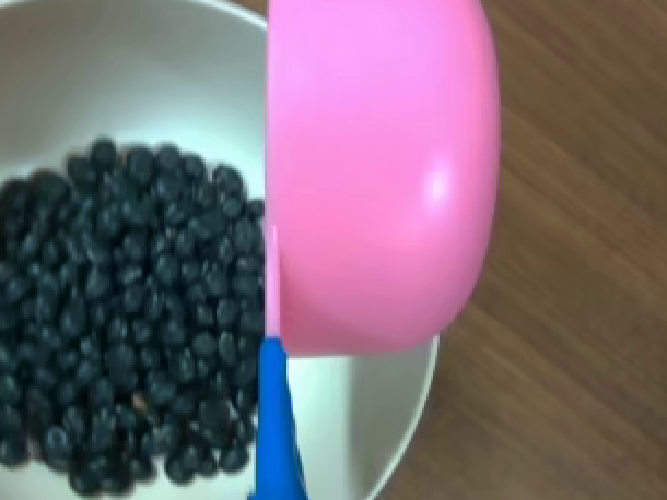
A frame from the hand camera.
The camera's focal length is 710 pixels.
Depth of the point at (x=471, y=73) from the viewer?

Looks like 11.7 centimetres.

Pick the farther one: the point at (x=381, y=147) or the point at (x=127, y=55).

I'd go with the point at (x=127, y=55).

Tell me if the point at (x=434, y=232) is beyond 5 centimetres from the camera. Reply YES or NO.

YES.

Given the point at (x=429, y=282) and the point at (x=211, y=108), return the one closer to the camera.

Closer: the point at (x=429, y=282)

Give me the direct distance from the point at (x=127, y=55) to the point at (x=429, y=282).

roughly 14.2 centimetres

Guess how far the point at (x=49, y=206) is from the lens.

Approximately 23.0 centimetres.

